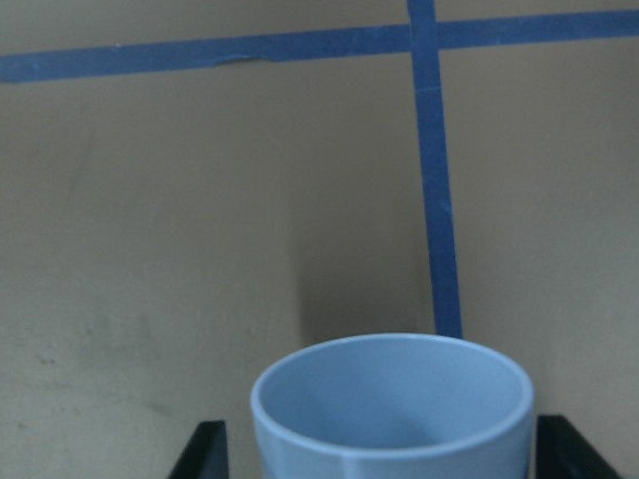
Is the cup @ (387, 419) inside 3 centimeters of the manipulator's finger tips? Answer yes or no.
Yes.
